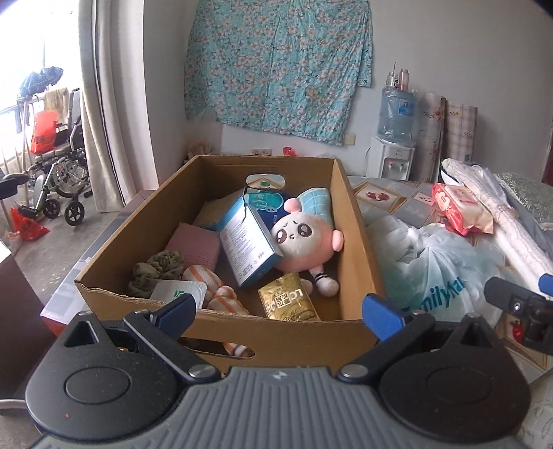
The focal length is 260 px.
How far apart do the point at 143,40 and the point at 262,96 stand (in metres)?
0.992

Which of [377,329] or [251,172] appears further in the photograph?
[251,172]

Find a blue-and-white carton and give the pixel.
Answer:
[247,247]

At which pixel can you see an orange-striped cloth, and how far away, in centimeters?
(214, 287), 26.7 centimeters

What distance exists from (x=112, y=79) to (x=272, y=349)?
1.750 m

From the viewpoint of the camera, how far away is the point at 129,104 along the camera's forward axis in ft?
4.092

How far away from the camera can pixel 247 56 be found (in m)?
1.586

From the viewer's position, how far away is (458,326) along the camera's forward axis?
0.074m

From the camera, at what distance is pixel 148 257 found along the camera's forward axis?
1.034 feet

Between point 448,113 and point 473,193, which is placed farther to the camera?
point 448,113

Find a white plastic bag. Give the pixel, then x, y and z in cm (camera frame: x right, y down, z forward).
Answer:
(439,276), at (16.3, 4.1, 23.3)

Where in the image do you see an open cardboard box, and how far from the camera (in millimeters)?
(356,238), 257 millimeters

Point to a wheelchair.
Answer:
(59, 166)

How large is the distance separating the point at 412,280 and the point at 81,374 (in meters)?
0.267

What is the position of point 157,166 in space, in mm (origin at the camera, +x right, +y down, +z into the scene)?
(-820, -468, 1530)

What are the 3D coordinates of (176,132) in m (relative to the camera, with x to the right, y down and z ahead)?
(-0.789, -0.783, 1.726)

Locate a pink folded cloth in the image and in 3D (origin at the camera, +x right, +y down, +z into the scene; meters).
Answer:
[195,247], at (-0.118, 0.013, 0.344)

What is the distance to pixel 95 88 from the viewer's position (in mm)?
1071

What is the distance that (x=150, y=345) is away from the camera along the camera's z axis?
0.068m

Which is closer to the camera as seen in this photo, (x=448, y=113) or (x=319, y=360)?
(x=319, y=360)

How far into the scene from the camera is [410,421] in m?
0.040

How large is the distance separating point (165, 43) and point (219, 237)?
5.689 ft

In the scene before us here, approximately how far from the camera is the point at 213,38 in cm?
149.3
